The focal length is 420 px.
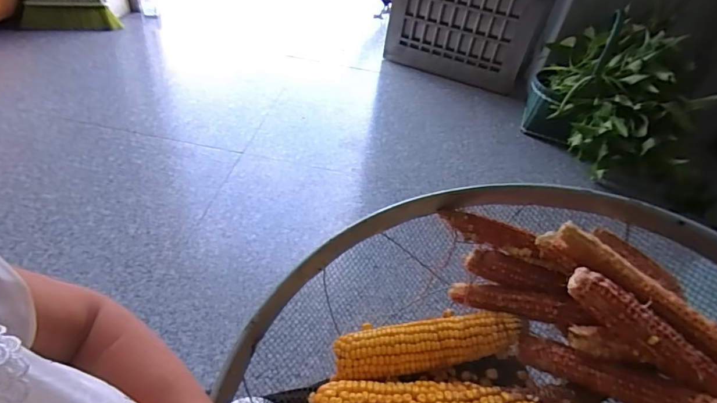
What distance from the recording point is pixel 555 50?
1.56 m

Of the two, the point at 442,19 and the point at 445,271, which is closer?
the point at 445,271

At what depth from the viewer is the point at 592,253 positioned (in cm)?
36.8

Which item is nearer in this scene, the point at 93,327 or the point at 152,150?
the point at 93,327

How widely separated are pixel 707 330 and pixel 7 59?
6.420 feet

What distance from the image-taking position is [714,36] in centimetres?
143.7

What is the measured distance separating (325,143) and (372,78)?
1.852ft

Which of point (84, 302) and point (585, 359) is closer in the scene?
point (84, 302)

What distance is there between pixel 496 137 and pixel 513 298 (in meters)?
1.22

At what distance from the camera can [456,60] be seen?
5.903 ft

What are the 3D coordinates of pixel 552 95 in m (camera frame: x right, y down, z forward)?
(0.667, -0.364, 1.466)

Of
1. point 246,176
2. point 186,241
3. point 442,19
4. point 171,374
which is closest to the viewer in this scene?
point 171,374

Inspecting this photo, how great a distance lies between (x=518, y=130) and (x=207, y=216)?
1152mm

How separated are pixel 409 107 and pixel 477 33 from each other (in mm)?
448

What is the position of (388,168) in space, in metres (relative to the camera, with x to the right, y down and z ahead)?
(0.094, -0.105, 1.341)

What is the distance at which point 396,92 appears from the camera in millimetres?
1703

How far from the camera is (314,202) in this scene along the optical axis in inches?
46.23

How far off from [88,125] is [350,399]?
4.155 feet

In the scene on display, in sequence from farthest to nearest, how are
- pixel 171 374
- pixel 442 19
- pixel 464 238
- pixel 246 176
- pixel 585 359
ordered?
pixel 442 19 → pixel 246 176 → pixel 464 238 → pixel 585 359 → pixel 171 374

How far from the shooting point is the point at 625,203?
402 mm

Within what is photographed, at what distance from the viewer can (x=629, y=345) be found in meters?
0.35

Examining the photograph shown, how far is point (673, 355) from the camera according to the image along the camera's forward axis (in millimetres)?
328

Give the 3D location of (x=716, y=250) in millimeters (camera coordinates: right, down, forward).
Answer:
(313, 44, 369)
